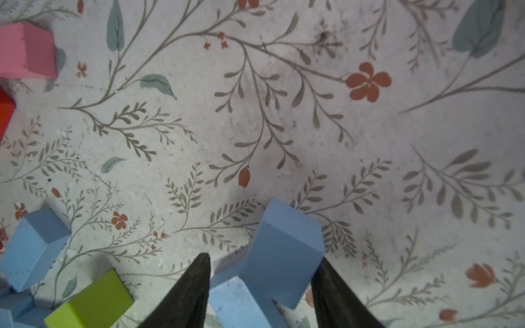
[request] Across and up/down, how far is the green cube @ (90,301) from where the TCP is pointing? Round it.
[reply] Left by 4 inches / down by 2 inches
